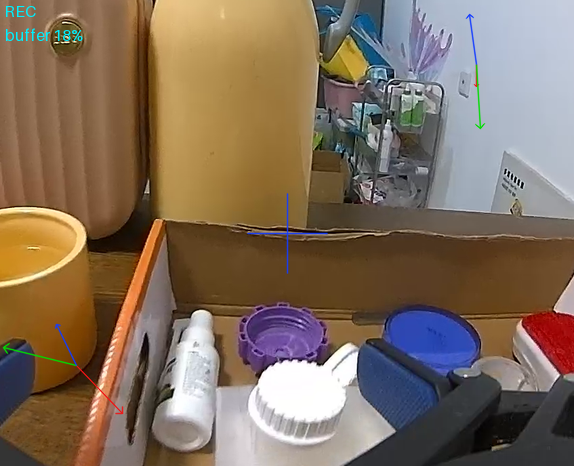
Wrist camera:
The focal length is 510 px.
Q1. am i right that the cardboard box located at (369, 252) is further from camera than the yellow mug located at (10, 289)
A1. yes

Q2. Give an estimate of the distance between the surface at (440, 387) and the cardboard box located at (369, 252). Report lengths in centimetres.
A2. 22.4

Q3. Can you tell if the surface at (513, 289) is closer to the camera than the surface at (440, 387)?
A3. no

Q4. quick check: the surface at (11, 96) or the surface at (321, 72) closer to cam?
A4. surface at (11, 96)

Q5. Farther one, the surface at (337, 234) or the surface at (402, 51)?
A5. surface at (402, 51)

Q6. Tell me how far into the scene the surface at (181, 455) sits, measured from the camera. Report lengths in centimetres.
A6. 22.8

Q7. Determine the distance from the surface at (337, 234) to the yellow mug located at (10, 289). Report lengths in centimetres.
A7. 19.5

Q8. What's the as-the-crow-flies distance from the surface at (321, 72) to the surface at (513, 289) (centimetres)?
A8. 251.4

